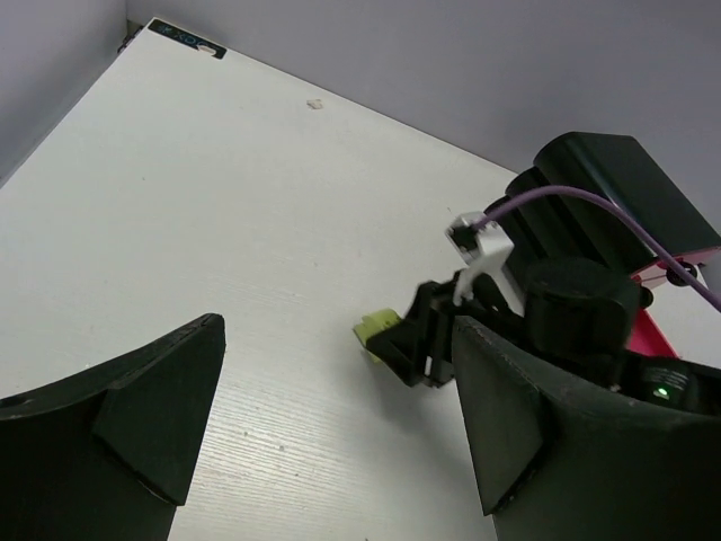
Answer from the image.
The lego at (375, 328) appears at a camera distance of forty-six centimetres.
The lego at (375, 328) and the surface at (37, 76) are forty-eight centimetres apart.
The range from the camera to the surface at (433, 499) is forty-two centimetres.
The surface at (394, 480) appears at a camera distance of forty-two centimetres.
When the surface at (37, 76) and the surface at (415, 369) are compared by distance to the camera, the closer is the surface at (415, 369).
